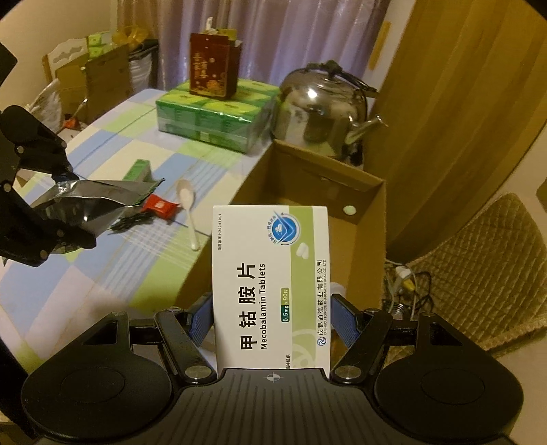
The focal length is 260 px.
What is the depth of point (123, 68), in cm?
105.7
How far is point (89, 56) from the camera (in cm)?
91.5
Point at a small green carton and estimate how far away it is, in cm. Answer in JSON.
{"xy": [232, 124], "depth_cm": 53.1}
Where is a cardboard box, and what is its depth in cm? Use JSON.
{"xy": [291, 175], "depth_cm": 47.5}
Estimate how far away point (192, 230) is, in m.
0.443
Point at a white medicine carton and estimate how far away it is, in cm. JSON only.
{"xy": [270, 252], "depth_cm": 13.6}
